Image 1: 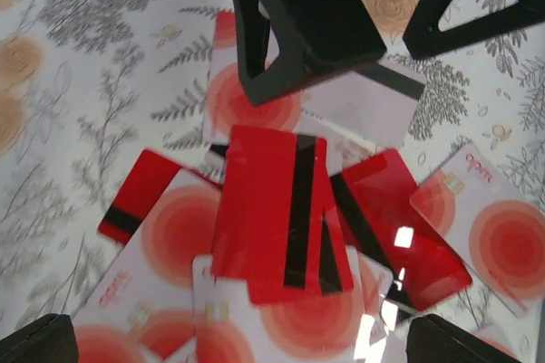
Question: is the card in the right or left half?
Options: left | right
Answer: right

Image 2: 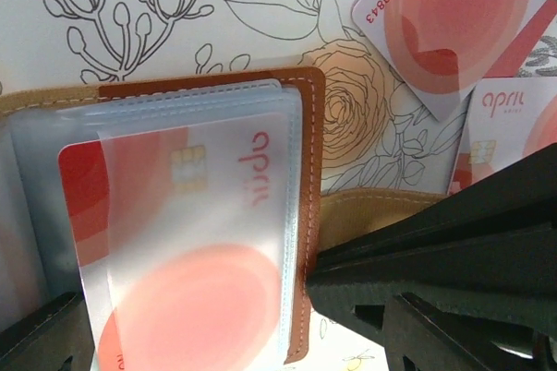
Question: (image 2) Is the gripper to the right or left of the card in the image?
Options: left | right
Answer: left

